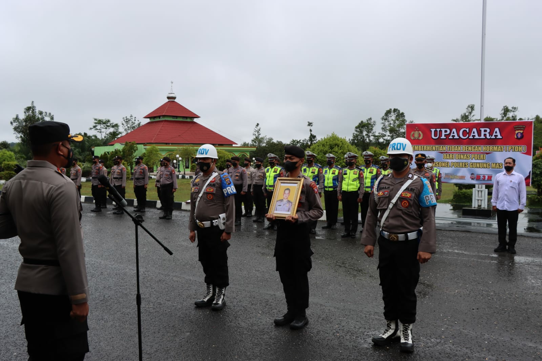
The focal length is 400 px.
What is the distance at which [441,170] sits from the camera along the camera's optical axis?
12750mm

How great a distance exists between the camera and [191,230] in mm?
5195

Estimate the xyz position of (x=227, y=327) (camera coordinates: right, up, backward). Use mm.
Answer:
(-476, -1604, -4328)

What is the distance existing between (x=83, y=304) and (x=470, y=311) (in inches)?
171

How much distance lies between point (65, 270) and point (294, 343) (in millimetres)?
2410

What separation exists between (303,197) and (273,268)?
2.52 meters

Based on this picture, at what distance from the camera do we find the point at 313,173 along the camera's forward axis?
11297mm

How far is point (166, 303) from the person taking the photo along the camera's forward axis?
16.6ft

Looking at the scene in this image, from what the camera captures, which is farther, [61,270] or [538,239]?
[538,239]

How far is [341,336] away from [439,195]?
28.3 feet

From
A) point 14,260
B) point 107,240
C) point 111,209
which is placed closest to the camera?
point 14,260

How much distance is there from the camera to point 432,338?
13.3 ft

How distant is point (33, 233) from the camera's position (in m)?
2.46

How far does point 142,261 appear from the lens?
23.4 feet

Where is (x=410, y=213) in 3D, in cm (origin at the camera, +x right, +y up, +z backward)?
(139, -33, -396)

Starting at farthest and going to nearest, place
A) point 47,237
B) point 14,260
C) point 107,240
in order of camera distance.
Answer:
point 107,240 > point 14,260 > point 47,237

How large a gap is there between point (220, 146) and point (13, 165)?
3370cm

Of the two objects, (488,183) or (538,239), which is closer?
(538,239)

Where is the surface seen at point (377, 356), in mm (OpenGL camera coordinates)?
(1002, -1647, -3715)

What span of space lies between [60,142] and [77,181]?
12780 millimetres

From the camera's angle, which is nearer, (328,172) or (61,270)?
(61,270)

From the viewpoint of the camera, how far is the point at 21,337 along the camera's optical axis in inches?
161

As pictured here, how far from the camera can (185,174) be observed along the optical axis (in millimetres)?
48094
